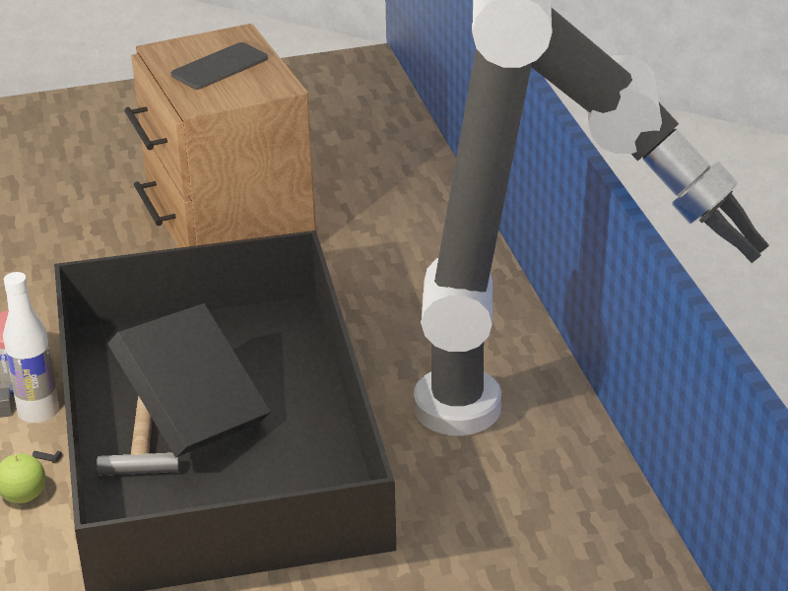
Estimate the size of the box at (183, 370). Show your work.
Real size: about 19.2 cm
Edges: (154, 320), (224, 437)
Size in the image = sqrt((224 - 154)^2 + (437 - 320)^2) = 136 px
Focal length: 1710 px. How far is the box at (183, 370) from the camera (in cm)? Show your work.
Distance from the camera = focal length * real size / size in the image = 1710 * 19.2 / 136 = 241.4 cm
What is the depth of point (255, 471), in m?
2.351
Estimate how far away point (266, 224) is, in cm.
274.5
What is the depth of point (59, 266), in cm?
256.9
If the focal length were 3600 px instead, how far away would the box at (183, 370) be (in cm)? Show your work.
Distance from the camera = focal length * real size / size in the image = 3600 * 19.2 / 136 = 508.2 cm
